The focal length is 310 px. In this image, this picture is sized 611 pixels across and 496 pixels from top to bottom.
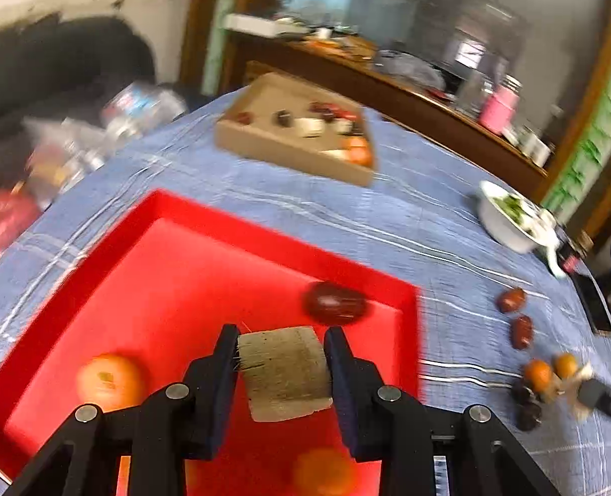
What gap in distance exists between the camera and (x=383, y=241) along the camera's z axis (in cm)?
32.1

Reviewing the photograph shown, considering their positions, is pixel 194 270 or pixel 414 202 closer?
pixel 194 270

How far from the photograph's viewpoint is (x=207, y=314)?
0.20 m

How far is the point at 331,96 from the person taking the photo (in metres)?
0.55

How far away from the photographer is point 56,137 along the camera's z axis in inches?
20.44

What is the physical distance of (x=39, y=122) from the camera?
1.614 feet

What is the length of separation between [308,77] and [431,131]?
0.42m

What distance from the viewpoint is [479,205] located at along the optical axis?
0.49 m

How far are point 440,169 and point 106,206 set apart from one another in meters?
0.56

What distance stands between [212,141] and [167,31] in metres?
1.28

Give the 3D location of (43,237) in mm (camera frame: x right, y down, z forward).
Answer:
(-207, -10, 179)

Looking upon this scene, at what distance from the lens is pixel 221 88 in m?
1.10

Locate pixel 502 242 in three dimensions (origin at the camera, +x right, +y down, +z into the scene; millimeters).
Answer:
(308, -10, 411)

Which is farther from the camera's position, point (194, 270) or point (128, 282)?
point (194, 270)

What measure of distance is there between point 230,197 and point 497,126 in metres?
0.84

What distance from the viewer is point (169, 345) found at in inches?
6.77

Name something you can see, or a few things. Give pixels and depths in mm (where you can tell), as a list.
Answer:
- cardboard box (296,135)
- dark red date (334,303): 210 mm
- red tray (165,208): 235 mm
- blue checked tablecloth (386,228): 341 mm

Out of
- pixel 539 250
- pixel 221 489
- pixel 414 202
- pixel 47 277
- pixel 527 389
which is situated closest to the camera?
pixel 221 489
